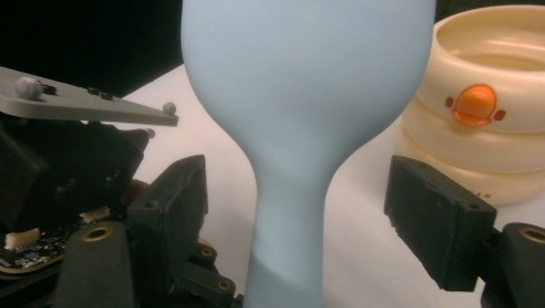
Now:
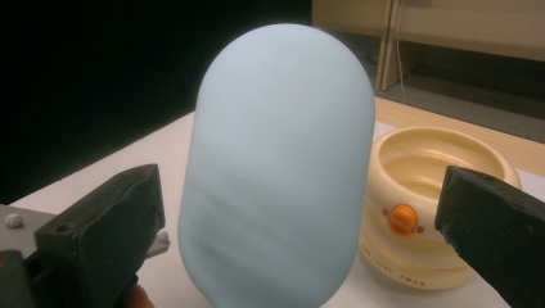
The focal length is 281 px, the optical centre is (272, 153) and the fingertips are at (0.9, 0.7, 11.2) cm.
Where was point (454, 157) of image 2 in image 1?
[532, 45]
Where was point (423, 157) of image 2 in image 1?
[490, 53]
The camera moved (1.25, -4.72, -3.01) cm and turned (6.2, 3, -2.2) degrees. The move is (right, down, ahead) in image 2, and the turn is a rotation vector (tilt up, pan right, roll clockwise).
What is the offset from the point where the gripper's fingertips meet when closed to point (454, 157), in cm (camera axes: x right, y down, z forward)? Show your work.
In image 1: (532, 45)
Lens distortion: small
With the camera's turn undone = (532, 45) rotated by (-6.2, -3, 2.2) degrees = (501, 91)
Parallax in y = 91 - 157 = -66 px
Pixels from centre = 91 - 153 = -62 px
Depth = (focal length * move down - pixels from centre * move ahead) / parallax = (281 * (-4.72) - (-62) * (-3.01)) / (-66) = (-1326.32 - 186.62) / (-66) = -1512.94 / (-66) = 22.9 cm
Right of the camera: about 15.0 cm
Down from the camera: about 0.3 cm
Offset = (right, down, depth) - fingertips = (15.0, 0.3, 22.9) - (0.9, 0.7, 11.2) = (14.1, -0.4, 11.7) cm
Between the fingers? no
